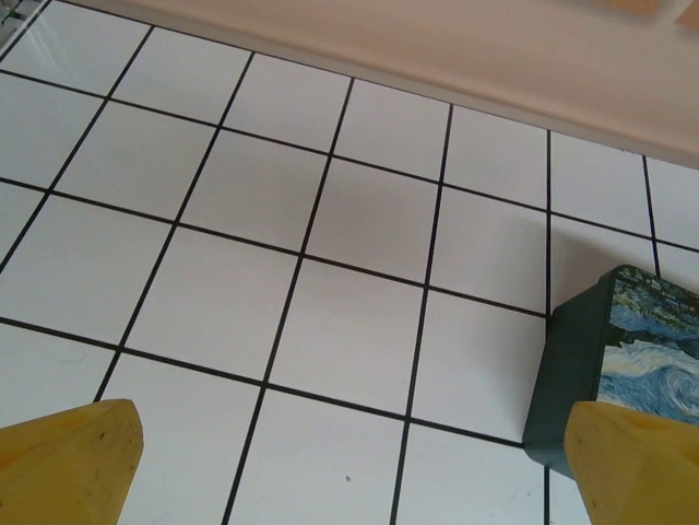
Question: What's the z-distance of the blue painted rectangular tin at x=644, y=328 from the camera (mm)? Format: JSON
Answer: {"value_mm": 259}

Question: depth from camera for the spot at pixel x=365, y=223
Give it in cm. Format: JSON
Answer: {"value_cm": 35.2}

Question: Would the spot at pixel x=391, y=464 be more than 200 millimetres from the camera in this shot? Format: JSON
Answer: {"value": true}

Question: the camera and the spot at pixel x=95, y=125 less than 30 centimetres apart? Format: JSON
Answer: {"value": false}

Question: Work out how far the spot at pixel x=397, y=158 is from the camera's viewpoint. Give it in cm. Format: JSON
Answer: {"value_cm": 38.4}

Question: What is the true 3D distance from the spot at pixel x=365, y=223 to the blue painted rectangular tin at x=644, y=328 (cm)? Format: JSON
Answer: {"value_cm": 20.3}

